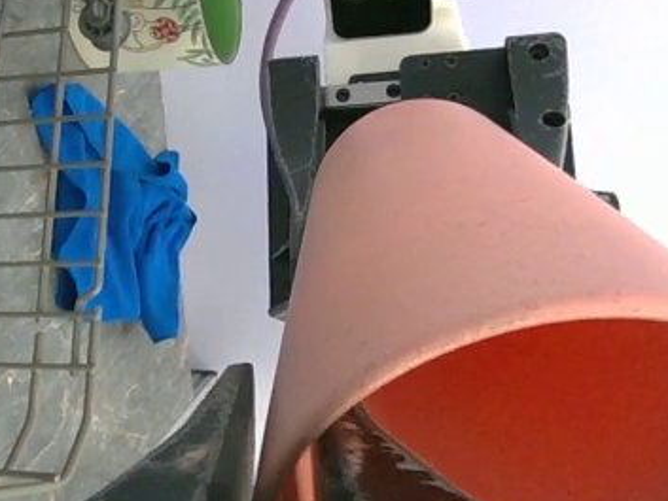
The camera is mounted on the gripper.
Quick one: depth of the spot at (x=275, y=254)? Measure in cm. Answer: ~27.5 centimeters
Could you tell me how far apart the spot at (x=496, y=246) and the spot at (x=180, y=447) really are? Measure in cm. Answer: ~5.2 centimeters
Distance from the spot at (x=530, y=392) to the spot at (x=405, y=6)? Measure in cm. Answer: ~18.8 centimeters
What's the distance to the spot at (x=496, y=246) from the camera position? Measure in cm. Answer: ~10.7 centimeters
